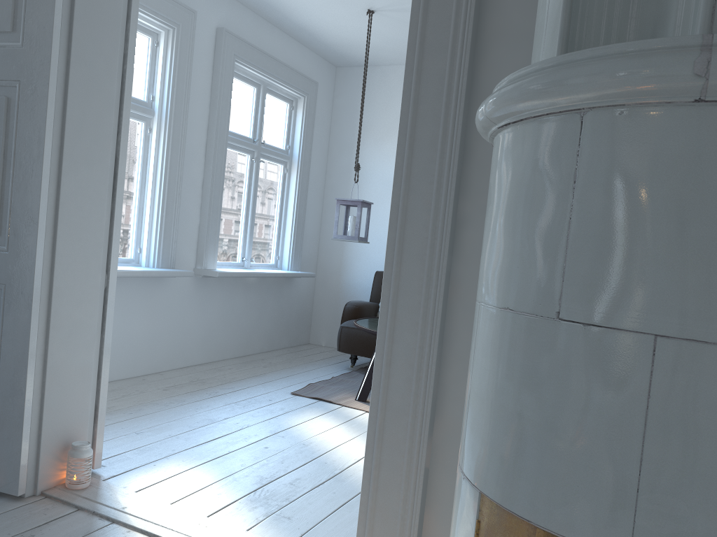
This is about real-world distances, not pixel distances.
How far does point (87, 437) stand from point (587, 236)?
2.23 m

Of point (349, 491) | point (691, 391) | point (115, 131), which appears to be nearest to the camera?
point (691, 391)

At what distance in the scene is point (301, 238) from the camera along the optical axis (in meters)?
5.87

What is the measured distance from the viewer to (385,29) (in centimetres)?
503

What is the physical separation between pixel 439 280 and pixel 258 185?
401 centimetres

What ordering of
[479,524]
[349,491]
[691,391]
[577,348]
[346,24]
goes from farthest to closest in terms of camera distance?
[346,24] > [349,491] > [479,524] > [577,348] > [691,391]

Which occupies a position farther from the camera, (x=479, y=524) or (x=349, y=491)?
(x=349, y=491)

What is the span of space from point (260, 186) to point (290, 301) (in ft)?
3.84

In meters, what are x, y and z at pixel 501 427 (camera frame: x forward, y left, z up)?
(1.02, -0.23, -0.24)

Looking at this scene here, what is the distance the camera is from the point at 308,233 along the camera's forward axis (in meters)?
6.11

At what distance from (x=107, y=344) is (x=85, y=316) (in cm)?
17

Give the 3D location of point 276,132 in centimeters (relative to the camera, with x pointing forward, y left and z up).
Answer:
(556, 73, 132)

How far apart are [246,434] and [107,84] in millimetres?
1819

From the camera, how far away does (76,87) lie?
2.24 m

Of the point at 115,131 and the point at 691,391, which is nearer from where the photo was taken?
the point at 691,391

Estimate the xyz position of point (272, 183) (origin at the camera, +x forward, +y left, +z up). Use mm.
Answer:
(5595, 773, 870)

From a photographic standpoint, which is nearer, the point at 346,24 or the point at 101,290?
the point at 101,290

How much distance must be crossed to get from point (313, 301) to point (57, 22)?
4390 mm

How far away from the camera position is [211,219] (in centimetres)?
467

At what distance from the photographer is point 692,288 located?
823mm

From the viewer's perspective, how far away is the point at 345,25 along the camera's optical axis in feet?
16.5

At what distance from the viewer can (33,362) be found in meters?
2.21

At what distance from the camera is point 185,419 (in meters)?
3.39
